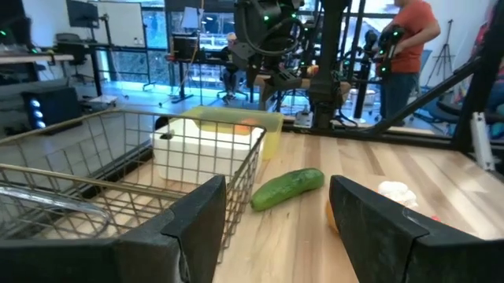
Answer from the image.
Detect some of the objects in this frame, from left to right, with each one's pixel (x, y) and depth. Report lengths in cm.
- black computer tower: [44, 108]; 301.0 cm
- black office chair: [79, 52]; 323.7 cm
- black computer monitor: [81, 14]; 307.4 cm
- whiteboard: [125, 19]; 397.9 cm
- black computer monitor: [183, 46]; 358.1 cm
- white plastic bin: [183, 152]; 43.0 cm
- yellow plastic bin: [272, 123]; 70.6 cm
- green cucumber: [294, 183]; 41.9 cm
- black tripod: [444, 57]; 352.4 cm

